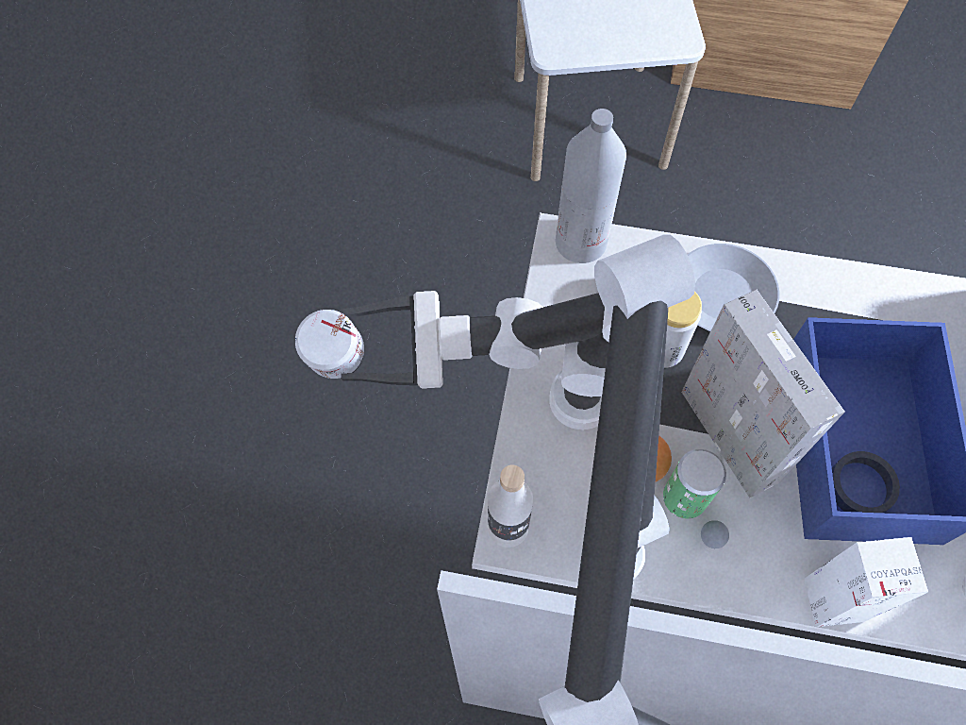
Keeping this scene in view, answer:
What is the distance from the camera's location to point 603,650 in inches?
30.10

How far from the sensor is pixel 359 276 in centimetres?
251.5

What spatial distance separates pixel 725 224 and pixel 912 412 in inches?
50.33

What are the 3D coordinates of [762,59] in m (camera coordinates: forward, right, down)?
(2.652, 0.818, -0.887)

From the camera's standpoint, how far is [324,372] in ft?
4.36

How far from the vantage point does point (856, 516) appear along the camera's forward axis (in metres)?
1.21

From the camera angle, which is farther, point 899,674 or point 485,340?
point 485,340

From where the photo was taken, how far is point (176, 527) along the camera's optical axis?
2.21 meters

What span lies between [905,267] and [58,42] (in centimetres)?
266.1

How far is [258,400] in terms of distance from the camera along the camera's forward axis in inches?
92.63

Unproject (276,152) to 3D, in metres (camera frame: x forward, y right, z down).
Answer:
(2.700, -0.614, -0.625)

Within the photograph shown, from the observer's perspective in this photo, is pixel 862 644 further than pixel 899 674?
Yes

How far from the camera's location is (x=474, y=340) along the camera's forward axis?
132.4 cm

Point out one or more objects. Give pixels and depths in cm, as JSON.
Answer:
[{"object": "jar", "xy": [329, 344], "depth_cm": 130.9}, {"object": "can", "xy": [694, 483], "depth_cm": 122.6}]

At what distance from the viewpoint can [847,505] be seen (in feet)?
4.30

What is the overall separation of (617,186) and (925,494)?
645 mm

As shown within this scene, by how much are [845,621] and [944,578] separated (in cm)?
17.5

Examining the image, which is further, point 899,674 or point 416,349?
point 416,349
